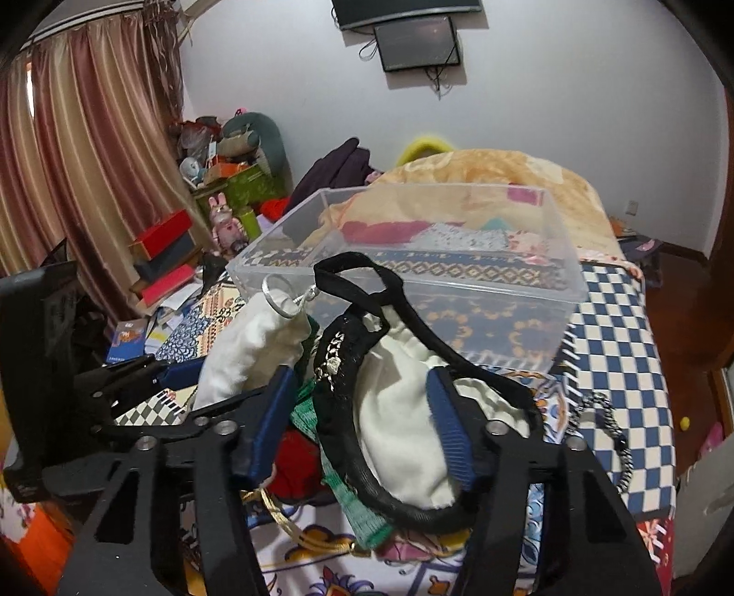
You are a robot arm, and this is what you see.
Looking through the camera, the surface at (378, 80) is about 117.9 cm away.
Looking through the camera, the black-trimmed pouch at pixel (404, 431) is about 10.7 cm away.
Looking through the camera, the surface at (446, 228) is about 28.7 cm away.
